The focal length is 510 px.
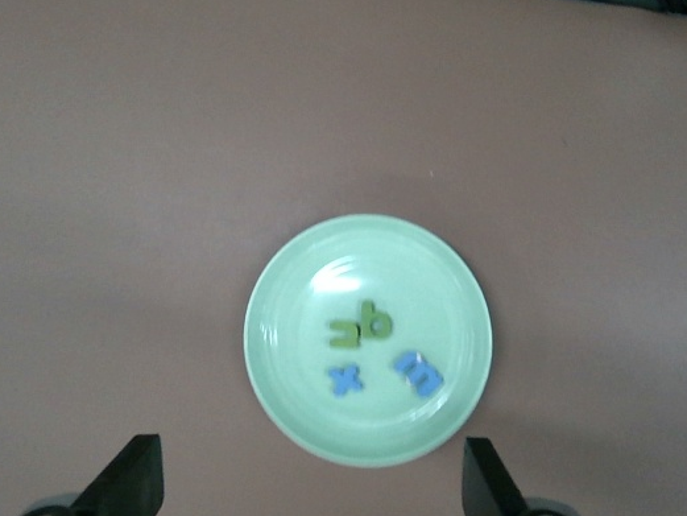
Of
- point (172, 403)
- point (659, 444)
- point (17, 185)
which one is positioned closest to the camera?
point (659, 444)

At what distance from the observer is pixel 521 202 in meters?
0.423

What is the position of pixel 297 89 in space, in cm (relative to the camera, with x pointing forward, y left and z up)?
(45.5, 4.1, 14.9)

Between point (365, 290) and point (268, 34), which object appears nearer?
point (365, 290)

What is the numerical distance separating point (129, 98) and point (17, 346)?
0.257 metres

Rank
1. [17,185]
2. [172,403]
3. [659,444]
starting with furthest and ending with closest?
[17,185], [172,403], [659,444]

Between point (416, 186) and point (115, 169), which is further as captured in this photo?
point (115, 169)

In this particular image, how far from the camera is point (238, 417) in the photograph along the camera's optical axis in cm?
44.5

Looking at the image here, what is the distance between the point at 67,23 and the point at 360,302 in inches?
15.21

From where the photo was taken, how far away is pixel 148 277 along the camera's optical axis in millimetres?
464

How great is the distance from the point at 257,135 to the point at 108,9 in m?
0.194

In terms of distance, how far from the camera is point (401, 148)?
43.9 cm

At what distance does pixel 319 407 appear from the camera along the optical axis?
16.82 inches

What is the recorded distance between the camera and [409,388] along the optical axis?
42.0 cm

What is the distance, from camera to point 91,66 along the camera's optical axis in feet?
1.589

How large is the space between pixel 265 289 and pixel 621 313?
0.290 metres

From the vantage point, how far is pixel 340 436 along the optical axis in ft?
1.369

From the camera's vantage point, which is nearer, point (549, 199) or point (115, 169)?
point (549, 199)

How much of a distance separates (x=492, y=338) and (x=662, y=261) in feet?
0.484

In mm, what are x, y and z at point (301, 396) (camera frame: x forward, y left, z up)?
(428, 36, -117)

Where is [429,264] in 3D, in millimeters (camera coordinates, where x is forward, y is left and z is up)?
(417, -70, -6)

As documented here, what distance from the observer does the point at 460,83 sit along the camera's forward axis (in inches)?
17.17

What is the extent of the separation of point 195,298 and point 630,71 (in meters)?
0.414
